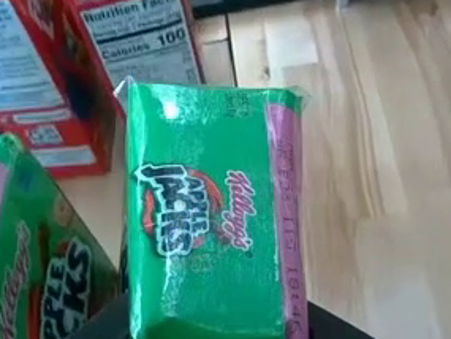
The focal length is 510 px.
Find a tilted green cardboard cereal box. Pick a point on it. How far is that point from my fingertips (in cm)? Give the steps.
Where the fingertips would meet: pixel (216, 320), depth ≈ 11.0 cm
Tilted green cardboard cereal box: pixel (217, 265), depth ≈ 8.9 cm
Ahead = object depth − fingertip depth = 8.9 − 11.0 = -2.1 cm
Right of the fingertips ≈ -0.2 cm
Down from the fingertips ≈ -1.3 cm
Total distance = √(ahead² + right² + down²) = √((-2.1)² + (-0.2)² + (-1.3)²) = 2.5 cm
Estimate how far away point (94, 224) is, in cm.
26.5
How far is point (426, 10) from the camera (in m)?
0.479
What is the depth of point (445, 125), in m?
0.416
